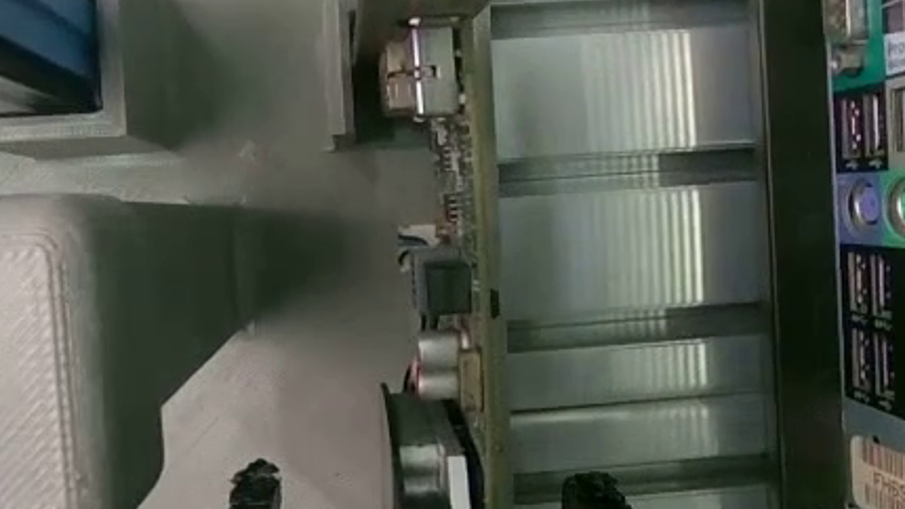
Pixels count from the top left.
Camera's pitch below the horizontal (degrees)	81 deg
